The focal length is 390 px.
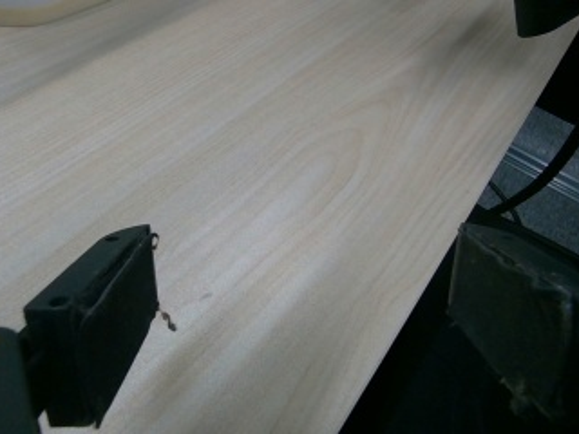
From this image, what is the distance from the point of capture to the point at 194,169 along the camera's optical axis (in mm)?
163

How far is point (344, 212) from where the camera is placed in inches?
6.42

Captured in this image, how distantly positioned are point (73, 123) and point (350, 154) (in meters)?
0.123

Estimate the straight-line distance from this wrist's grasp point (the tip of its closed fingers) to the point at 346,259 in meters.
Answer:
0.041

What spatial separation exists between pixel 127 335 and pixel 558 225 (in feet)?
3.958

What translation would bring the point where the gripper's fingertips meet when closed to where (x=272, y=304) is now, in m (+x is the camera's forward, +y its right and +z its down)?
(0.021, -0.011, 0.023)

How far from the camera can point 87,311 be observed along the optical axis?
6.1 centimetres

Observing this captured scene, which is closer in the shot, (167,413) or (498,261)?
(498,261)

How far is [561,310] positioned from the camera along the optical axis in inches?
2.49

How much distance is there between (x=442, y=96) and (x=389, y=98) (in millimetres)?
33

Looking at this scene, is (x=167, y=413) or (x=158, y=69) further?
(x=158, y=69)

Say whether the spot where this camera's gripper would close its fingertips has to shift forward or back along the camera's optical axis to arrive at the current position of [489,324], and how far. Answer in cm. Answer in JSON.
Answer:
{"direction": "back", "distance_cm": 3.4}

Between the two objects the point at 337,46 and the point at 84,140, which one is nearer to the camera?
the point at 84,140

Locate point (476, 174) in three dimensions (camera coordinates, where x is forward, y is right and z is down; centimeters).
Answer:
(19.0, 8.9, -2.0)

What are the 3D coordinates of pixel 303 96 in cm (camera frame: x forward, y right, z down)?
(20.0, 0.7, -6.1)

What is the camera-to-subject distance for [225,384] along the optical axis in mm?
118

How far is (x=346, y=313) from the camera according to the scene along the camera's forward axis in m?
0.138

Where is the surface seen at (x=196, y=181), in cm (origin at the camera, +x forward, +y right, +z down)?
(15.9, -3.8, -1.4)

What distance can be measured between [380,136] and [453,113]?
51 millimetres

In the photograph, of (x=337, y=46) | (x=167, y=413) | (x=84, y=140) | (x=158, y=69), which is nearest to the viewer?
(x=167, y=413)

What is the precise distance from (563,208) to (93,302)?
4.155 feet

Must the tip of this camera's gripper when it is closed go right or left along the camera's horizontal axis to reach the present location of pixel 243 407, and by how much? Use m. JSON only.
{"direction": "left", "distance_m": 0.019}

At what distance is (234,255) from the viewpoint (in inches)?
5.64

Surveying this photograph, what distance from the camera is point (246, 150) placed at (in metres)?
0.173

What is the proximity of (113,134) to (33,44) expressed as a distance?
0.078 meters

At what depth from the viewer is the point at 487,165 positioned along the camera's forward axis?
195 millimetres

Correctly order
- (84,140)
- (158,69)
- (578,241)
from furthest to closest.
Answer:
1. (578,241)
2. (158,69)
3. (84,140)
